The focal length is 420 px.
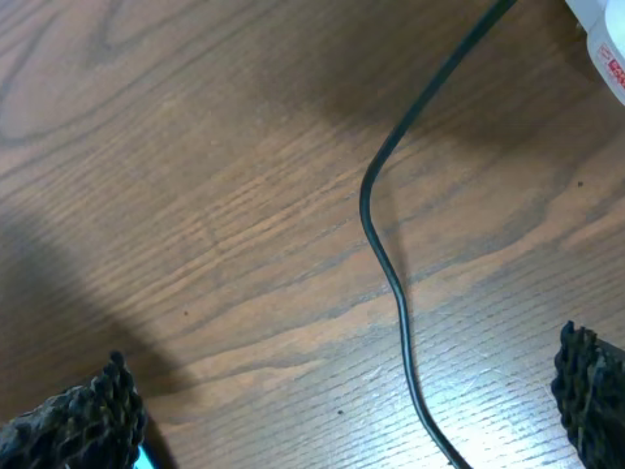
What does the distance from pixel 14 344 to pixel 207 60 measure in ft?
0.791

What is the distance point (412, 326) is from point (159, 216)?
0.167 m

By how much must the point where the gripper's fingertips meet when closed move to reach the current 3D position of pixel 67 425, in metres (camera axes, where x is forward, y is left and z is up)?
(-0.018, 0.048, 0.001)

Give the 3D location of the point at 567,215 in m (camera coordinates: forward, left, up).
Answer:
(0.199, -0.124, 0.009)

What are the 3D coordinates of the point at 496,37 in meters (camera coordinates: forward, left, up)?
(0.207, -0.093, 0.100)

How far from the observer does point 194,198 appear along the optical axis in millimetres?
262

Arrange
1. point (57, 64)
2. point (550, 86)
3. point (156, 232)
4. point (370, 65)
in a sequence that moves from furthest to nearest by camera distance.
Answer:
point (57, 64) > point (156, 232) > point (370, 65) > point (550, 86)

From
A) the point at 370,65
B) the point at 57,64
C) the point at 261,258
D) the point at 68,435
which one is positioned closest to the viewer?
the point at 68,435

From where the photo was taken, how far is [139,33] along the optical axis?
0.890ft

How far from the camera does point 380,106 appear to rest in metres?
0.226

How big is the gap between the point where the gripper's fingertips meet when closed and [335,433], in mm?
163

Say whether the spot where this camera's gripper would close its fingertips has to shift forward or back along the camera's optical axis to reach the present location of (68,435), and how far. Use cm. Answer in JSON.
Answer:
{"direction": "back", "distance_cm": 1.8}

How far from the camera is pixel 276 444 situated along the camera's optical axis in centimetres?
24.9

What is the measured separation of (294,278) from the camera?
243mm

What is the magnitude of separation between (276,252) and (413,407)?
0.372 ft

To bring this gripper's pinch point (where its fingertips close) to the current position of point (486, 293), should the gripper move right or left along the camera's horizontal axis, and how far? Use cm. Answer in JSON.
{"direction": "right", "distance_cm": 8.5}

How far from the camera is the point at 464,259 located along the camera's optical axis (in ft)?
0.704

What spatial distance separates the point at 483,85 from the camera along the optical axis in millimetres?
210

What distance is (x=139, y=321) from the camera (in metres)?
0.276

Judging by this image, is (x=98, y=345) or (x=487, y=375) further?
(x=98, y=345)

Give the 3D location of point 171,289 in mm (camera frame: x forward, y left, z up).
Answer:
(268, 88, -35)

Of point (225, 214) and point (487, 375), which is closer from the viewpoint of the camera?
point (487, 375)

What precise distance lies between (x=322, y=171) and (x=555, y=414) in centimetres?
17.4

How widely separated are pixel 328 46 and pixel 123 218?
0.549ft

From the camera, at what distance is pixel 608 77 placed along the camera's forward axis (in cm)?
16.4

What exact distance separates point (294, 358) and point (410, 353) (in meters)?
0.066
